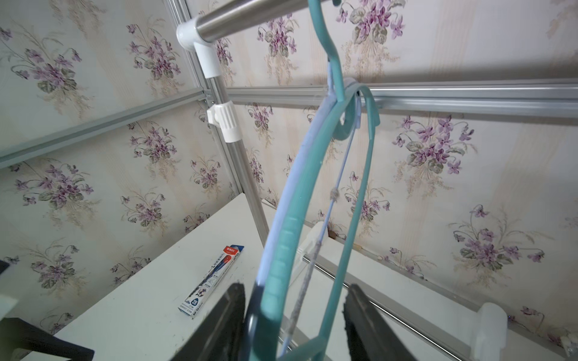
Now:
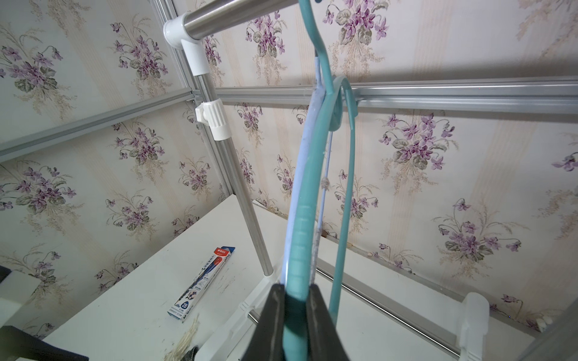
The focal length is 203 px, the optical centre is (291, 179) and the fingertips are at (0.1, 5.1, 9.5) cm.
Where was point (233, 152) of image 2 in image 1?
[243, 153]
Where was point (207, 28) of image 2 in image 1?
[220, 31]
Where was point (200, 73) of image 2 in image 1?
[212, 75]
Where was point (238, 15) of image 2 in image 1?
[250, 18]
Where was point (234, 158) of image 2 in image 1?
[243, 158]
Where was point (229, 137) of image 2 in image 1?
[239, 139]
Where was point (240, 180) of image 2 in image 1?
[249, 179]
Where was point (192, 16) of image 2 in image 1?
[205, 19]
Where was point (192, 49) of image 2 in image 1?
[205, 52]
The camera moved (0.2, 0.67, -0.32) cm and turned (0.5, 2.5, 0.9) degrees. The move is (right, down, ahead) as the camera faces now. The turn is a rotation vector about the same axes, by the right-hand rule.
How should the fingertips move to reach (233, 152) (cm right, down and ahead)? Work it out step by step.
In image 1: (243, 153)
Lens distortion: small
Without the rotation = (243, 153) rotated by (-0.5, -2.5, -0.9) degrees = (233, 155)
Shift in y = 155 - 152 = 3 px, too small to triangulate
Depth by eye: about 30.9 cm
Right of the camera: about -8.8 cm
Down from the camera: about -3.8 cm
From the fingertips = (right, down, depth) - fingertips = (-8.8, -3.8, 30.9) - (0.1, 5.1, 9.5) = (-8.9, -8.9, 21.4) cm
Would the fingertips close on that exact spot? no
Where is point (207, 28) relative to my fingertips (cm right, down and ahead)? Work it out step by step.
In image 1: (220, 31)
Lens distortion: small
Without the rotation = (220, 31) rotated by (-0.5, -2.5, -0.9) degrees = (208, 32)
Shift in y = 32 - 28 = 4 px, too small to triangulate
Depth by eye: about 20.4 cm
Right of the camera: about -8.4 cm
Down from the camera: about -14.2 cm
From the fingertips = (right, down, depth) - fingertips = (-8.4, -14.2, 20.4) - (0.1, 5.1, 9.5) = (-8.5, -19.3, 10.9) cm
Would the fingertips close on that exact spot? no
